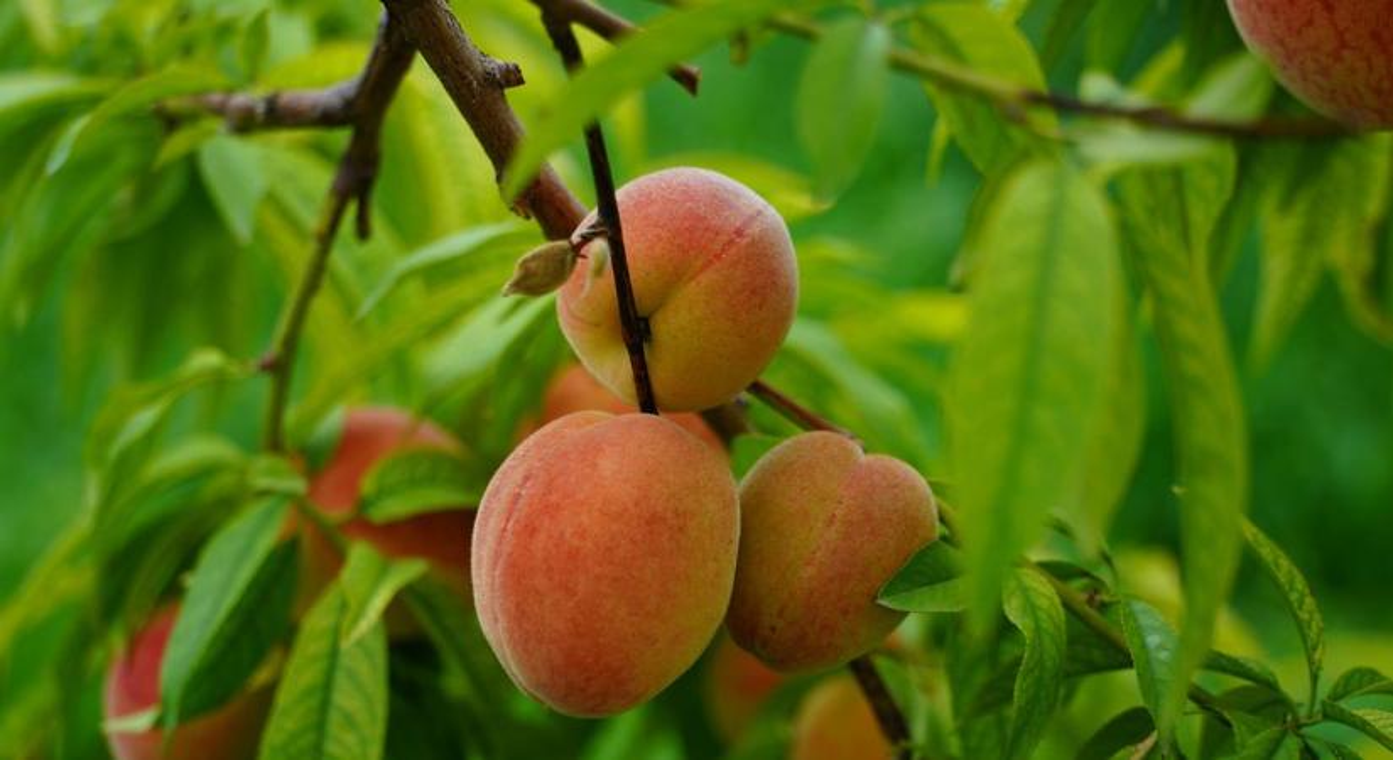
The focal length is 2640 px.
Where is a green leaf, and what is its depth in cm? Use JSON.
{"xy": [1196, 389], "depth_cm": 55.8}
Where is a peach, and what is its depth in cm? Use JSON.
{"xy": [605, 558], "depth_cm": 66.5}
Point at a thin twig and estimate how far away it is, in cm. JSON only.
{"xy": [1078, 105], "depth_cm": 55.8}
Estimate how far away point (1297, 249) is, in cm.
93.6
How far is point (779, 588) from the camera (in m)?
0.711
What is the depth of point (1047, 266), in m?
0.537
